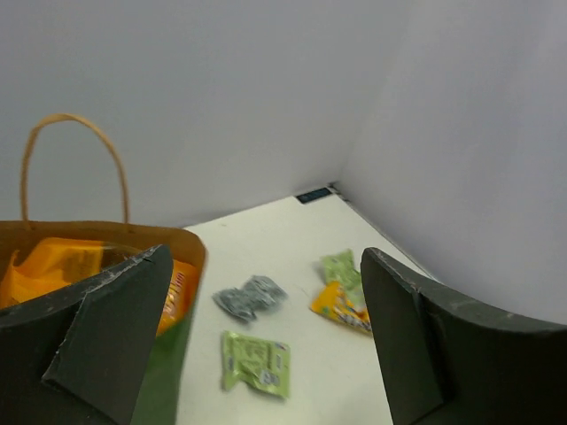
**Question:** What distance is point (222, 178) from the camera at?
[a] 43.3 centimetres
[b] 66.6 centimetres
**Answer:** [b]

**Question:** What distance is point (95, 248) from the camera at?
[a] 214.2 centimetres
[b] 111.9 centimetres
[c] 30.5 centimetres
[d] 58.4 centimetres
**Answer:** [c]

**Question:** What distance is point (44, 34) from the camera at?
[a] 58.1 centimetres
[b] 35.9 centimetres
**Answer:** [b]

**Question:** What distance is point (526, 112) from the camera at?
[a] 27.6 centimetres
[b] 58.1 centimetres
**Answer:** [b]

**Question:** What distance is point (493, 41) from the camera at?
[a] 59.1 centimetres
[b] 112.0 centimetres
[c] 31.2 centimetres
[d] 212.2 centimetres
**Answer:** [a]

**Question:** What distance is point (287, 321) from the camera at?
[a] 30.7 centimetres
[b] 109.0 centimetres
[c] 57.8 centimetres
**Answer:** [c]

